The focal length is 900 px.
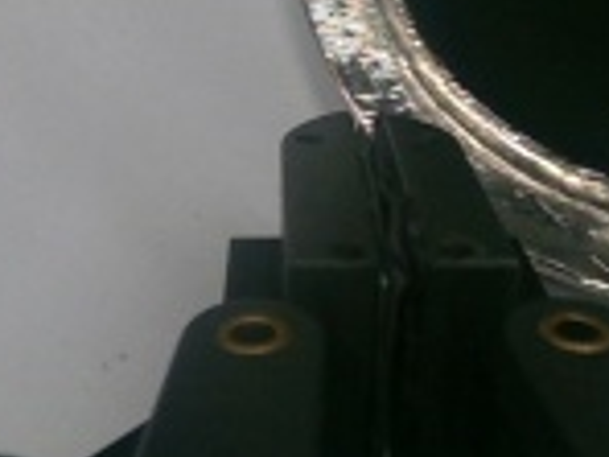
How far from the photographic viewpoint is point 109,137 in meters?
0.135

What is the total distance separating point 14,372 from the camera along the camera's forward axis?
0.119 m

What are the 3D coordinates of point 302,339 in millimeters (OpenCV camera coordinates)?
(0, 8, 69)

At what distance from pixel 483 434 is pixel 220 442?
1.04 inches

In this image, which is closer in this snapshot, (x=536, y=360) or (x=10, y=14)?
(x=536, y=360)

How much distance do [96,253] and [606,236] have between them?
0.232ft

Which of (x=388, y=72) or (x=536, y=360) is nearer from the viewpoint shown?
(x=536, y=360)

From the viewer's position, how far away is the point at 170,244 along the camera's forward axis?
4.98 inches

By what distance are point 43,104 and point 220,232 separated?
1.44 inches

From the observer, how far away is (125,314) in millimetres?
122

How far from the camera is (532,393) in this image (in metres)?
0.064

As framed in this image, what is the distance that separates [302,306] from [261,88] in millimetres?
70

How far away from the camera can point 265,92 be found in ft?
0.452

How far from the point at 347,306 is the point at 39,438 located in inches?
2.30

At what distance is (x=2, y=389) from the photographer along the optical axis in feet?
0.387

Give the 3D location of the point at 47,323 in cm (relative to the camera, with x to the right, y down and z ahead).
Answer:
(-3.5, 1.2, 12.2)

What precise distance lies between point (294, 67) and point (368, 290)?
0.240ft

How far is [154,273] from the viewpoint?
0.125 m

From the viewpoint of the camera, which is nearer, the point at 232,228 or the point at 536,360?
the point at 536,360

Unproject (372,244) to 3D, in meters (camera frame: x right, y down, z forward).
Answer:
(0.006, 0.001, 0.076)

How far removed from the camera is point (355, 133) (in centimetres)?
9.4
